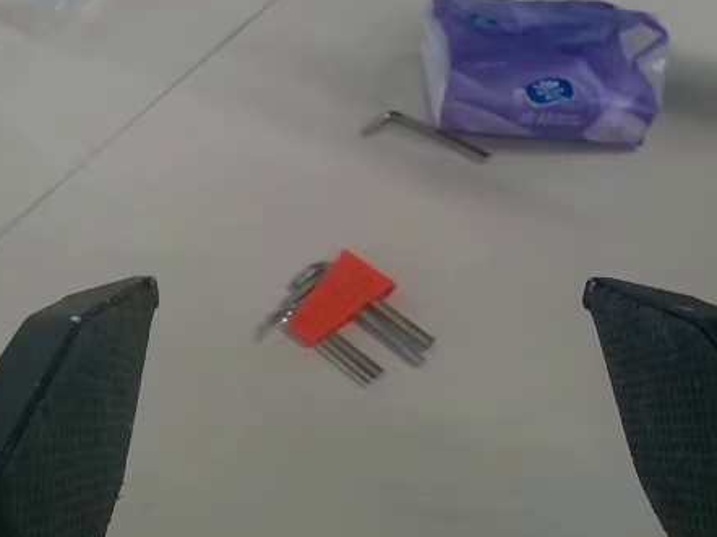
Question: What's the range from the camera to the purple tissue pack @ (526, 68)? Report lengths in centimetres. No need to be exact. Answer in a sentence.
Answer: In camera coordinates, the purple tissue pack @ (526, 68) has a depth of 35 cm.

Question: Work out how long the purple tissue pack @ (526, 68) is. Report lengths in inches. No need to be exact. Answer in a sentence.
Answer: Lengthwise, the purple tissue pack @ (526, 68) comes in at around 5 in.

